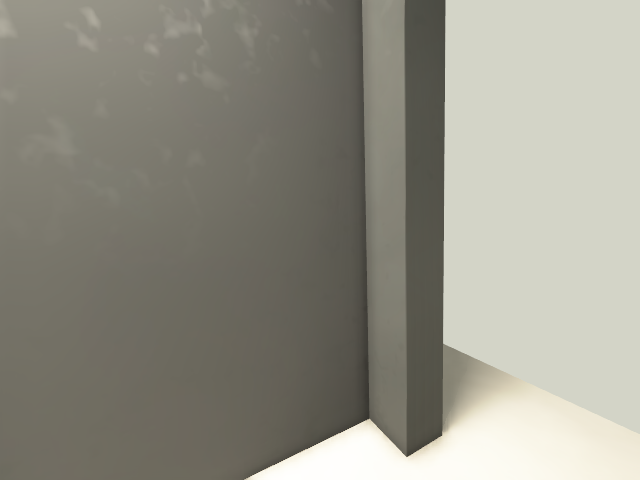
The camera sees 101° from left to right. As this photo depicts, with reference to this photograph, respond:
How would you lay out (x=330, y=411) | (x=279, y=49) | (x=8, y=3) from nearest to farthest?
(x=8, y=3)
(x=279, y=49)
(x=330, y=411)

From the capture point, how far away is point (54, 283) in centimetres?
38.8

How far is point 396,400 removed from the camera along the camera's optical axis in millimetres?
597

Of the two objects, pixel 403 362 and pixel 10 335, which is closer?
pixel 10 335

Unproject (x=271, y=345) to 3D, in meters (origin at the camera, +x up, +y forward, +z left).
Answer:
(-0.223, 0.553, 0.102)

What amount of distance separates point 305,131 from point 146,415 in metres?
0.61

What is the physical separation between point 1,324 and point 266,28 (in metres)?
0.65

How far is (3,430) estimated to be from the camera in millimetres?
372

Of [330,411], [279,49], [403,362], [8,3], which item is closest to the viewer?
[8,3]

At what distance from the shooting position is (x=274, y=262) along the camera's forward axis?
1.790ft

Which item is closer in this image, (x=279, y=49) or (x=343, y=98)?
(x=279, y=49)

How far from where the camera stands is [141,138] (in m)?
0.43

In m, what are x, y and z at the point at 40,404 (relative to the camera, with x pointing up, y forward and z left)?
(-0.244, 0.389, 0.415)

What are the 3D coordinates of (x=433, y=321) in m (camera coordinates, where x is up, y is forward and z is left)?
(-0.185, 0.595, -0.258)

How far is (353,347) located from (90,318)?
1.730 ft

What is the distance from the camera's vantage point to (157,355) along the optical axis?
456 mm

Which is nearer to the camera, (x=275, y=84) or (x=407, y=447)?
(x=275, y=84)

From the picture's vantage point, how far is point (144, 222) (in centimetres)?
43.6

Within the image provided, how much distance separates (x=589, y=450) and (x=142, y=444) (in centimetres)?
92.4

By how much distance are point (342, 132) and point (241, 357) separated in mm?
533

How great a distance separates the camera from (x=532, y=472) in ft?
1.77

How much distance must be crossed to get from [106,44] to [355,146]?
1.552 ft

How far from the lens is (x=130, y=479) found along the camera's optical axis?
44.8 cm
